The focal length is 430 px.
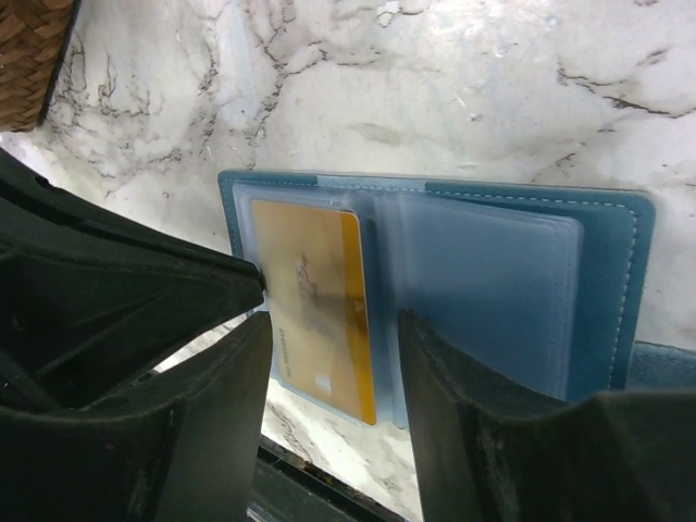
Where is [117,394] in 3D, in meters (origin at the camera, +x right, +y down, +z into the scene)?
(-0.044, 0.025, 0.080)

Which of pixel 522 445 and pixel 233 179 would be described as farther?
pixel 233 179

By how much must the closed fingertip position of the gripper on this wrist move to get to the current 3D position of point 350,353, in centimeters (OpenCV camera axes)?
(0.6, 1.5, 1.5)

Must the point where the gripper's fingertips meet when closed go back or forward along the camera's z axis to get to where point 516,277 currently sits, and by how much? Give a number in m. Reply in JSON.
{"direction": "back", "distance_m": 0.028}

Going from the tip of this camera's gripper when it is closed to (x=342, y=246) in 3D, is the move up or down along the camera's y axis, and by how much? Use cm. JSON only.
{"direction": "up", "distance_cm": 2.6}

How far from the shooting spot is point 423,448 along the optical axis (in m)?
0.095

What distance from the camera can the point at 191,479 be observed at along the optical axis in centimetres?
7.1

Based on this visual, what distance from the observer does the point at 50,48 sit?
217mm

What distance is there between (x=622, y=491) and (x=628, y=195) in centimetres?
8.8

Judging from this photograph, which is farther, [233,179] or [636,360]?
[233,179]

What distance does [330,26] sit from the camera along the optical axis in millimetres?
129

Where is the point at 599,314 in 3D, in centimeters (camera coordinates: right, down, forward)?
(6.6, 1.4, 11.3)

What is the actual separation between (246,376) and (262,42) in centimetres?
11.2

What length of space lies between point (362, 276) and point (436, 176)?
1.67 inches

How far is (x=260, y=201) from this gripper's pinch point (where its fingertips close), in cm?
5.7

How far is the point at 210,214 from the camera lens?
0.205 meters

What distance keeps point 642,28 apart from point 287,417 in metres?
0.223

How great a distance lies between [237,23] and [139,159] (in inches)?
4.23

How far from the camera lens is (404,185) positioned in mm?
135

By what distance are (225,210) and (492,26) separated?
134mm

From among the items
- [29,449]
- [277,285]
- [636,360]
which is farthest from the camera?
[277,285]

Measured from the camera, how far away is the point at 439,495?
80mm

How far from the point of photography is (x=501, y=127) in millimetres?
111

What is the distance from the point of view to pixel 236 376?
0.098 m

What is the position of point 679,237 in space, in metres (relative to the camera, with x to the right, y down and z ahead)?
(0.076, -0.006, 0.097)

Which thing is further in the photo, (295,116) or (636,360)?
(295,116)

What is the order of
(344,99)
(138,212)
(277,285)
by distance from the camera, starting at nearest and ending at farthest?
1. (344,99)
2. (277,285)
3. (138,212)
